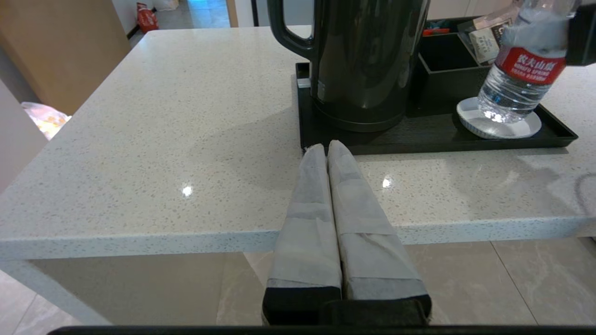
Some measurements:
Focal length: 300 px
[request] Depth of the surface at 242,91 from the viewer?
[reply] Approximately 20.5 inches.
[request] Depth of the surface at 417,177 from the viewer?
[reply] Approximately 14.6 inches.
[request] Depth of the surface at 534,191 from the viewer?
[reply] Approximately 13.8 inches.
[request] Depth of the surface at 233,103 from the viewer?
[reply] Approximately 19.6 inches.
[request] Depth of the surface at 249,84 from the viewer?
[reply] Approximately 21.2 inches.
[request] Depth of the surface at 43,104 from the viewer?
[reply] Approximately 48.1 inches.
